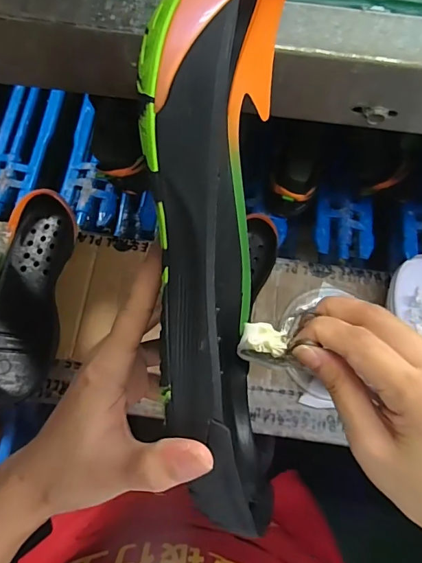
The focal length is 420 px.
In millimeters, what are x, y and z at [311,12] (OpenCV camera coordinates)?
(67, -178, 260)

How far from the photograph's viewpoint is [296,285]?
603mm

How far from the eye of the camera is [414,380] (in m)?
0.202

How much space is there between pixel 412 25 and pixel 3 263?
1.775 ft

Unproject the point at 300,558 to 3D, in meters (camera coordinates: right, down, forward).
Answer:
(0.096, 0.293, 0.481)

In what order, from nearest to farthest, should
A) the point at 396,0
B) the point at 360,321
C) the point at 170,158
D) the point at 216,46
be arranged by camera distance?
the point at 216,46, the point at 170,158, the point at 360,321, the point at 396,0

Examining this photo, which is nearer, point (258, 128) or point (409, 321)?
point (409, 321)

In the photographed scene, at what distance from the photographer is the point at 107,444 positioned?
0.706 feet

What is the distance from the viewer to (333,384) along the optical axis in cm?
23.2

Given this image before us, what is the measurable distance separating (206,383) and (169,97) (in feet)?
0.396

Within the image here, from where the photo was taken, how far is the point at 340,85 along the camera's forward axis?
0.287 m

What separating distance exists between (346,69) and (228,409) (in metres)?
0.238

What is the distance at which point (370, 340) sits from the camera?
8.56 inches

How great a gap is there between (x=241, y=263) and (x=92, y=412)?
0.120 metres

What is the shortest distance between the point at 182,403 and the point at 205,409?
11 millimetres

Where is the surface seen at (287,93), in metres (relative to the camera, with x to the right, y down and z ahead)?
(0.056, -0.139, 0.296)

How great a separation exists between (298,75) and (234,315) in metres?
0.171

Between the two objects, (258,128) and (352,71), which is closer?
(352,71)

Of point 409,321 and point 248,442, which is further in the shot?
point 409,321

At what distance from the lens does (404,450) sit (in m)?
0.206

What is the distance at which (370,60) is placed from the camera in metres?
0.258

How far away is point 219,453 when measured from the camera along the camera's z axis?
194 millimetres

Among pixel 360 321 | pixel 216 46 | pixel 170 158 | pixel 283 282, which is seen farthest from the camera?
pixel 283 282
